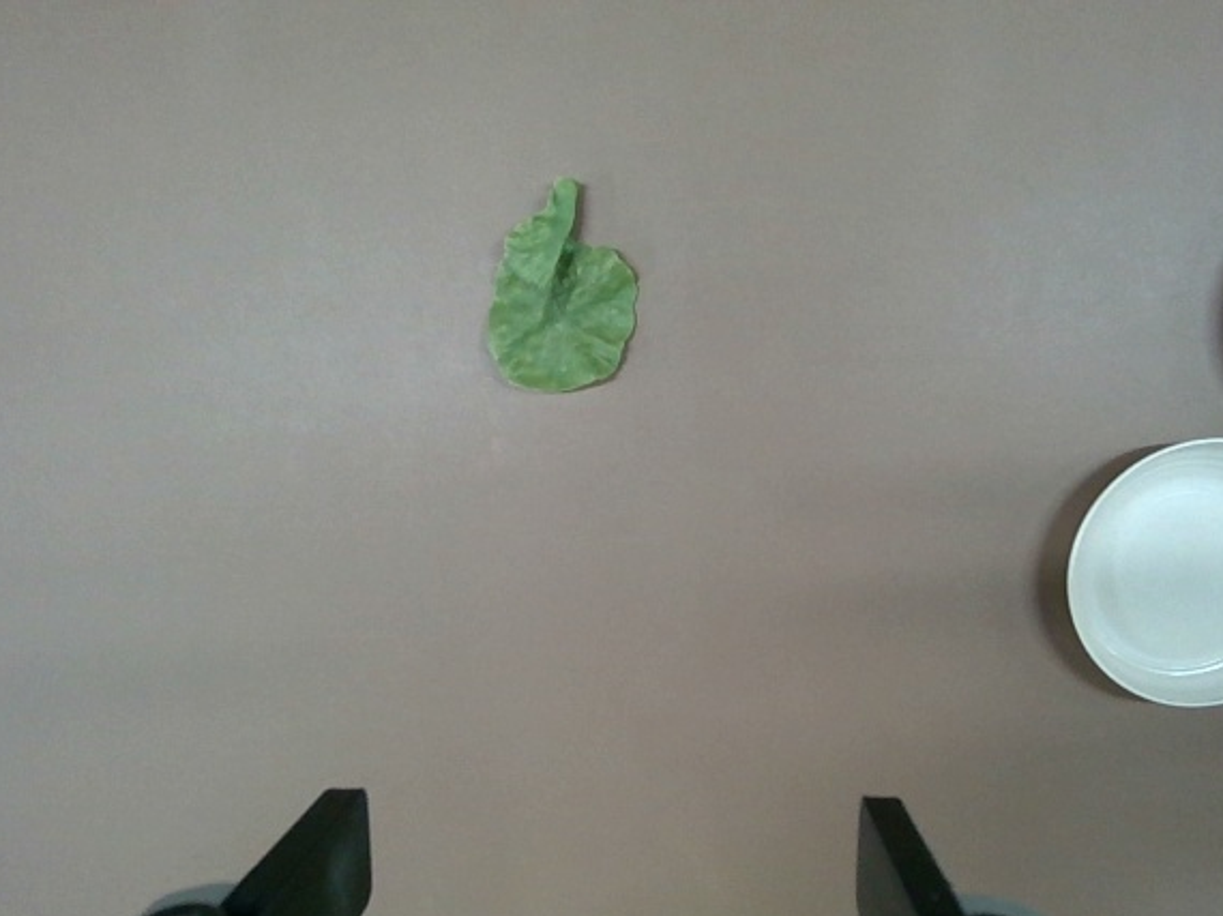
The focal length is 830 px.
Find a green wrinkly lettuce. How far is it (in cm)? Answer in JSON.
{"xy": [563, 312], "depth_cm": 59.7}
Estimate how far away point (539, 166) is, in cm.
58.4
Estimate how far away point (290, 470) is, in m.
0.620
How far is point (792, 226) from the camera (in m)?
0.587
